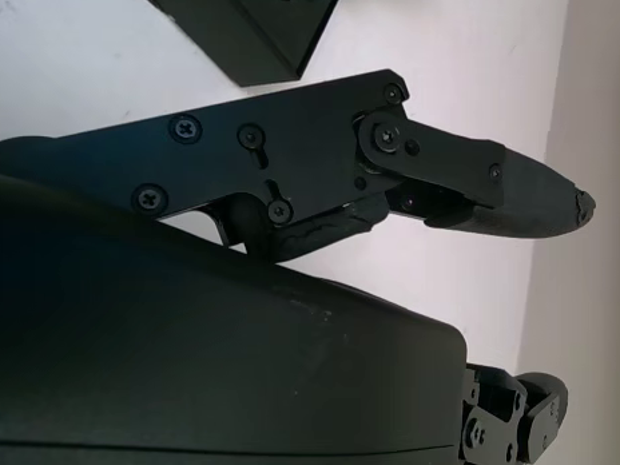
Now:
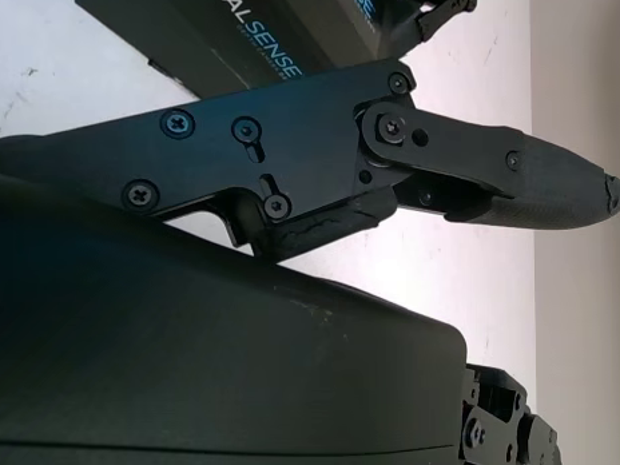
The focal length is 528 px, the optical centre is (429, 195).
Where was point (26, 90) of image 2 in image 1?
[16, 1]
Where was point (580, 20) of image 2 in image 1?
[618, 31]
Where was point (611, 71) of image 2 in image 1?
out of view
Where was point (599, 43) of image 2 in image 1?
out of view
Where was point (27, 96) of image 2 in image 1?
[17, 7]
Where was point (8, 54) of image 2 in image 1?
out of view
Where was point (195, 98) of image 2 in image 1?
[190, 39]
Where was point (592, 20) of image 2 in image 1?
out of view
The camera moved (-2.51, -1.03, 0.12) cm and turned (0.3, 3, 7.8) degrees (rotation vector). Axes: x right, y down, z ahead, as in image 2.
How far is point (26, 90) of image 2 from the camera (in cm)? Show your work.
Match in image 1: (16, 1)
Lens distortion: too large to triangulate
Estimated depth ≈ 16.0 cm
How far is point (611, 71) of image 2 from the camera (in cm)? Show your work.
Match in image 1: out of view, so can't triangulate
Estimated depth ≈ 80.8 cm
